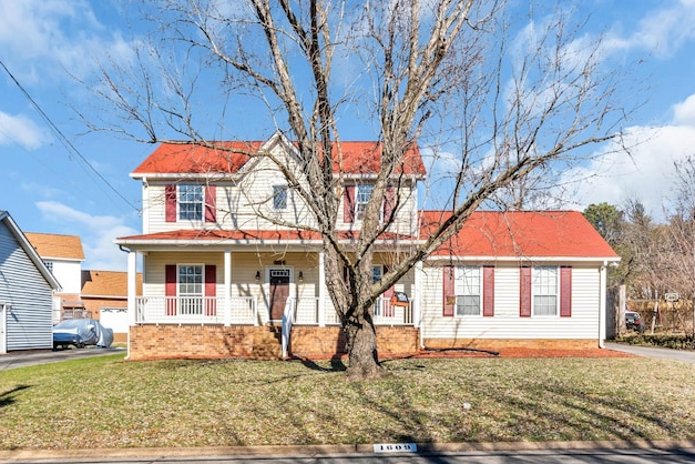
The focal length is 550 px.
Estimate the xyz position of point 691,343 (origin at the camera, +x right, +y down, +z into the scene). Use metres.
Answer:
(12.69, 4.11, 20.12)

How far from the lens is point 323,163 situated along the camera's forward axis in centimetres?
1126

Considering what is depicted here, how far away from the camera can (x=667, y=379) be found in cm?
1146

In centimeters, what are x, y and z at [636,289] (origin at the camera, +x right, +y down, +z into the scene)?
(2105, 415, 3967)

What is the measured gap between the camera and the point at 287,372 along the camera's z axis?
40.7ft

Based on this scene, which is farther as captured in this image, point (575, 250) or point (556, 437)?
point (575, 250)

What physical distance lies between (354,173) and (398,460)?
31.6 feet

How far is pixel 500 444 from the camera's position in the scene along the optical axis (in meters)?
7.00

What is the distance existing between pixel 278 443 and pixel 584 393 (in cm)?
575

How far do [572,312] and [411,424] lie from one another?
1149cm

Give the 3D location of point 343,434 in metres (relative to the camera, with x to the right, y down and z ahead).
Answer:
(-0.06, 2.74, 7.42)

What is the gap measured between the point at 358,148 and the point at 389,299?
586 centimetres

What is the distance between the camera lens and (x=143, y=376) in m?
12.1

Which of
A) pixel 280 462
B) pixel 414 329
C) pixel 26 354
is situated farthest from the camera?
pixel 26 354

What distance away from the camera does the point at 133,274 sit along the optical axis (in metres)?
15.9

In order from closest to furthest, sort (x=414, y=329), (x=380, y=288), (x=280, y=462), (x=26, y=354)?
(x=280, y=462) → (x=380, y=288) → (x=414, y=329) → (x=26, y=354)

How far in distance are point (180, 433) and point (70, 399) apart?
141 inches

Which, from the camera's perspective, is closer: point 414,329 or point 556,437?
point 556,437

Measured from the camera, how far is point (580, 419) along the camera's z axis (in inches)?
316

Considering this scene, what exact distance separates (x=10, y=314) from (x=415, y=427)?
2117 cm

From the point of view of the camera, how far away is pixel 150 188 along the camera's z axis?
18191 millimetres

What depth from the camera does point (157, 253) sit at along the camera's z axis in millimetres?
17828

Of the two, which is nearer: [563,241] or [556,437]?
[556,437]
